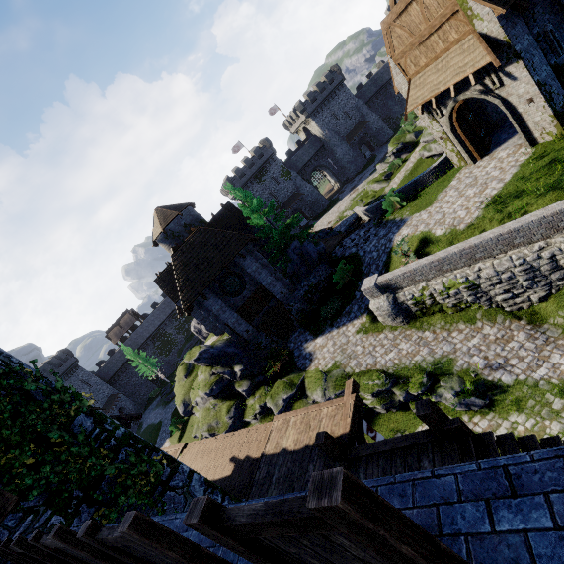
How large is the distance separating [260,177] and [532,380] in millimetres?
54656

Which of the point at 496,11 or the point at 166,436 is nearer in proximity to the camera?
the point at 496,11

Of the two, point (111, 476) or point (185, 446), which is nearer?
point (111, 476)

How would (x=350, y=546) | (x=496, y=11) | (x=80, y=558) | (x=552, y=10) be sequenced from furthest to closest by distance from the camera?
1. (x=552, y=10)
2. (x=496, y=11)
3. (x=80, y=558)
4. (x=350, y=546)

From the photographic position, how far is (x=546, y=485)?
2034 mm

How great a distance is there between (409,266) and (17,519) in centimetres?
1625

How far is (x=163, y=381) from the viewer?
61.3 meters

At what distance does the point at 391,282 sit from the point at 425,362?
4351 mm

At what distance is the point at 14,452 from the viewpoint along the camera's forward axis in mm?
7169

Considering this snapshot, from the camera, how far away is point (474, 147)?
1762 centimetres

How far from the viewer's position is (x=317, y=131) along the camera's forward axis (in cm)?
6218

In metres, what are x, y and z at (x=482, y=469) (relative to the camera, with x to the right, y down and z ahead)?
(1.52, 1.42, 2.37)

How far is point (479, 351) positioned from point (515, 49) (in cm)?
1247

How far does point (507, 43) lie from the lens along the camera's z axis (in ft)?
40.5

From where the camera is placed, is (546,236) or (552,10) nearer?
(546,236)

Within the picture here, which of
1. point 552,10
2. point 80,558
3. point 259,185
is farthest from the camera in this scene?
point 259,185

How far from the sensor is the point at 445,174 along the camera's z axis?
20.7 m

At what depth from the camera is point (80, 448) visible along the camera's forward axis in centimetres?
808

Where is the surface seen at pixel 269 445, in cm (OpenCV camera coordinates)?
(-45, 595, 1157)

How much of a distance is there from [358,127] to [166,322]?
53533 mm

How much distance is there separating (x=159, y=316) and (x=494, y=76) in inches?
2348

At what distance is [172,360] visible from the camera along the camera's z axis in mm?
63125

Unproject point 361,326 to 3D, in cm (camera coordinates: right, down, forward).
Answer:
(493, 274, 1953)
